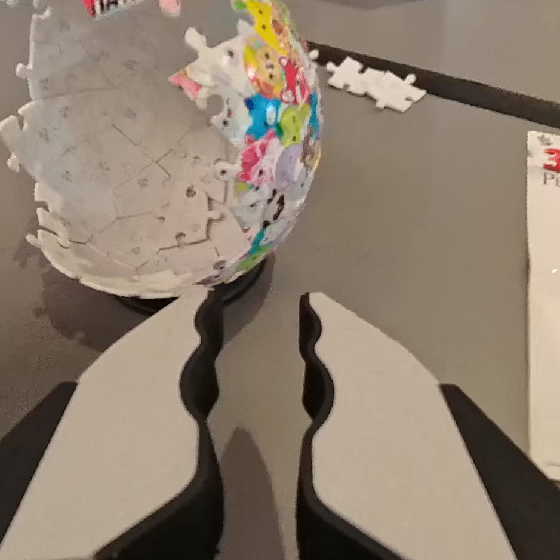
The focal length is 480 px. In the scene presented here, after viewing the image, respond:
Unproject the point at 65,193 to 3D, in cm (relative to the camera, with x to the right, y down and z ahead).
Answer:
(-8.6, -3.3, 19.5)

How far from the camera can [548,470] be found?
0.192m

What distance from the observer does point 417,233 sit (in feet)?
0.863

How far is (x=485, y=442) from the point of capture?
0.080 m

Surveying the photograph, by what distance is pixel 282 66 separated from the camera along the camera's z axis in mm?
157

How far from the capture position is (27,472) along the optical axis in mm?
70

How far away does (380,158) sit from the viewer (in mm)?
295

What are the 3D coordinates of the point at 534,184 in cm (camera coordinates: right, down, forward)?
(14.2, -5.1, 28.4)

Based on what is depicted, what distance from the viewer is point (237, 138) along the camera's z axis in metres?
0.148

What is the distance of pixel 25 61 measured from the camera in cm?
34.3

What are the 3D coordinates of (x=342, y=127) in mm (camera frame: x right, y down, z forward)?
(37, -91, 309)

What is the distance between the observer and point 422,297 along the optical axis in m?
0.240
